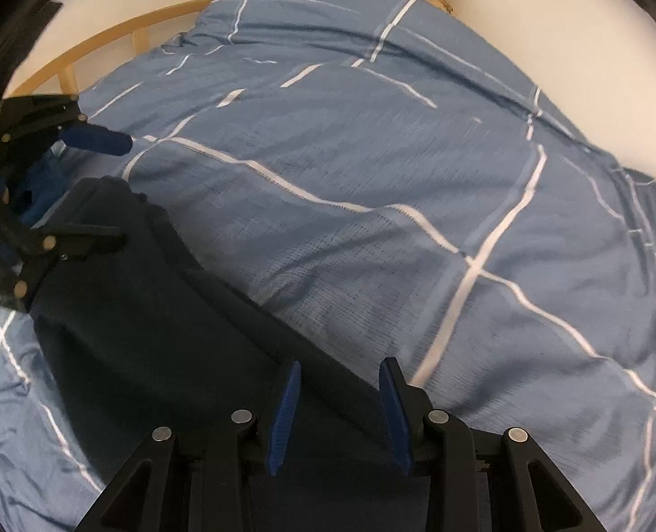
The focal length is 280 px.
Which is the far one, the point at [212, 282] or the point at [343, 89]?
the point at [343, 89]
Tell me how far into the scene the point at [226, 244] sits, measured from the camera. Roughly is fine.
about 19 cm
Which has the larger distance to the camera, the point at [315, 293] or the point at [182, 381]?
the point at [315, 293]
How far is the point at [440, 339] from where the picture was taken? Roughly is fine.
about 15 cm
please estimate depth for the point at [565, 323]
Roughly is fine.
about 16 cm
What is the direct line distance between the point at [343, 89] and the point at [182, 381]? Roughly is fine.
about 34 cm
